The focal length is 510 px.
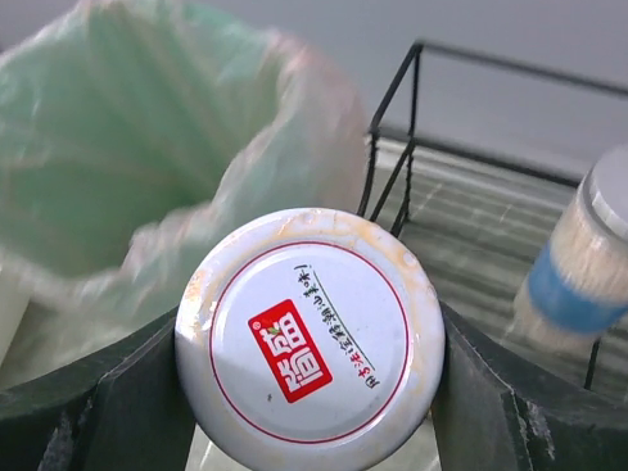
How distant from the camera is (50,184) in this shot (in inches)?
15.85

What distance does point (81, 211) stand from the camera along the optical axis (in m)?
0.440

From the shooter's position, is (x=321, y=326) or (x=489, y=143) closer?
(x=321, y=326)

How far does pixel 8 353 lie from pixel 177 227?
393 mm

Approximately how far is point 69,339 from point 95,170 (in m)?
0.211

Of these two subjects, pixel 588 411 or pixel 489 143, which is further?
pixel 489 143

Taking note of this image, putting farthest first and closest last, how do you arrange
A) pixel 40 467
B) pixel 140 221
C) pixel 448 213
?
pixel 448 213 → pixel 140 221 → pixel 40 467

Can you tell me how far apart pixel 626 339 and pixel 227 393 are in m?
0.481

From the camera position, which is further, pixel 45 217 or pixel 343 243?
pixel 45 217

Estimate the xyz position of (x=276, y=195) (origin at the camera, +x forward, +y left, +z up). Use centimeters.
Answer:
(29.8, 2.2, 2.3)

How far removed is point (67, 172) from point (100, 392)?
14.83 inches

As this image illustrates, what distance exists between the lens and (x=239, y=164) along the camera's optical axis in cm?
28.9

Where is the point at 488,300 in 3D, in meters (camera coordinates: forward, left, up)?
(0.504, -0.178, -0.067)

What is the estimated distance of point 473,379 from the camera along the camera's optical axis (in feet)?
0.304

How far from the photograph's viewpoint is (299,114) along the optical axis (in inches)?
12.10

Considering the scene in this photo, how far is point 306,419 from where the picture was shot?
111 millimetres

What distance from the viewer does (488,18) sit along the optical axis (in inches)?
16.97

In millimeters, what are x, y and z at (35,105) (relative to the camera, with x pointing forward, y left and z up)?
(380, 205, 96)

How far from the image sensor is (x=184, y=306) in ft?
0.388

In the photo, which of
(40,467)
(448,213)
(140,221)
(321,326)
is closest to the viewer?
(40,467)

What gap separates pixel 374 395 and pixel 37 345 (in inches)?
21.14

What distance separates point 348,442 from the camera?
11.0cm

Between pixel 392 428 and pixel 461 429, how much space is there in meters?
0.016
